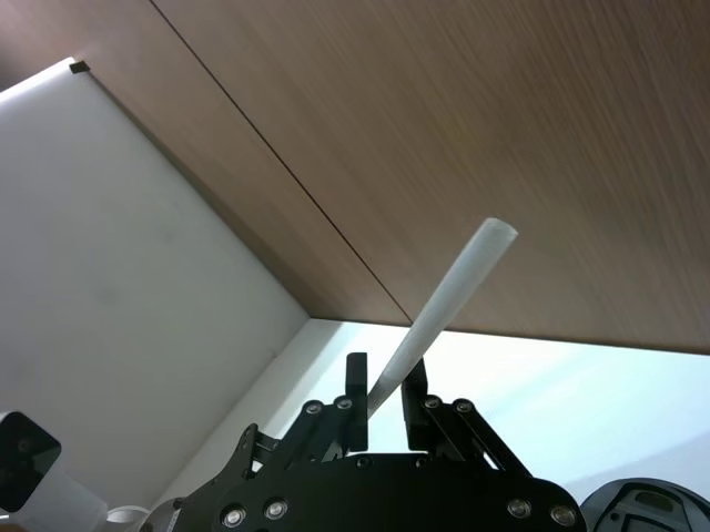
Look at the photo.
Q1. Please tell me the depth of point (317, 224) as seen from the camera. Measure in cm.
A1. 67.6 centimetres

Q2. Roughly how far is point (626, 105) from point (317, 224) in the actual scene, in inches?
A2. 18.0 inches

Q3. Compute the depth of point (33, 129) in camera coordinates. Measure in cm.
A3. 72.2 centimetres

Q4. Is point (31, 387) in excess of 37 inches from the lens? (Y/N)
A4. N

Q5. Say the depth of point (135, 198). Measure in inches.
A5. 32.0 inches

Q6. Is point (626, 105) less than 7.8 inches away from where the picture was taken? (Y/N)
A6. N

